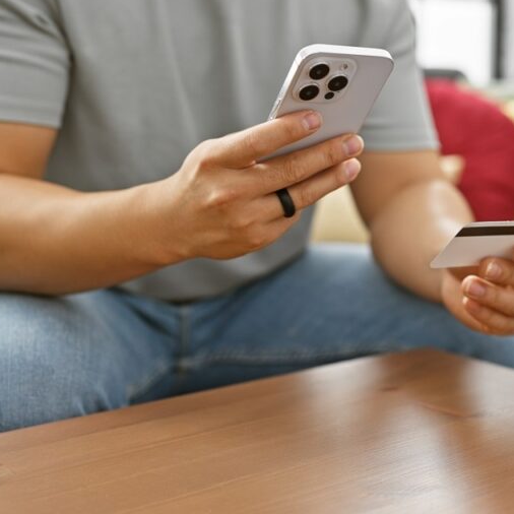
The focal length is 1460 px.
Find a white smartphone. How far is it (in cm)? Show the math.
Pixel: (332, 89)
Opposite edges: (266, 156), (386, 51)
Span in the image = sqrt((386 - 266)^2 + (156 - 51)^2) = 159 px
Real span: about 13.7 cm
Distance from the camera = focal length * real span / span in the image = 1460 * 13.7 / 159 = 125.8 cm
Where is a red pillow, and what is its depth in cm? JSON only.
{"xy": [483, 149], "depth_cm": 217.3}
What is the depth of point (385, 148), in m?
1.60
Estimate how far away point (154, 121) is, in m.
1.52
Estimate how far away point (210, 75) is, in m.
1.57
